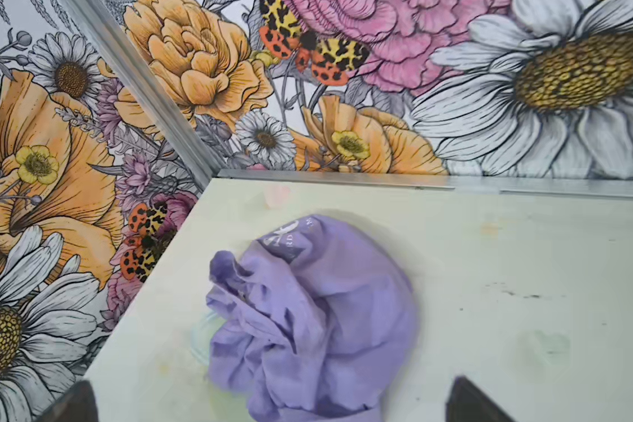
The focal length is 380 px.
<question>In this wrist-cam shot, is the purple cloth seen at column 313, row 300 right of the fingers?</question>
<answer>yes</answer>
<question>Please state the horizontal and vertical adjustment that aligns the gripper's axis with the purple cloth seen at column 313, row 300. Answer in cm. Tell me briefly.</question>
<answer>You'd move 4.8 centimeters to the right and 19.4 centimeters down.</answer>
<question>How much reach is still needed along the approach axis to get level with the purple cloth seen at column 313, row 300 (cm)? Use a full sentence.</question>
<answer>The along-axis distance from the fingertips to the purple cloth seen at column 313, row 300 works out to 24.1 centimeters.</answer>
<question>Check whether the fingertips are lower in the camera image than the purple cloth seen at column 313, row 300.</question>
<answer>Yes.</answer>
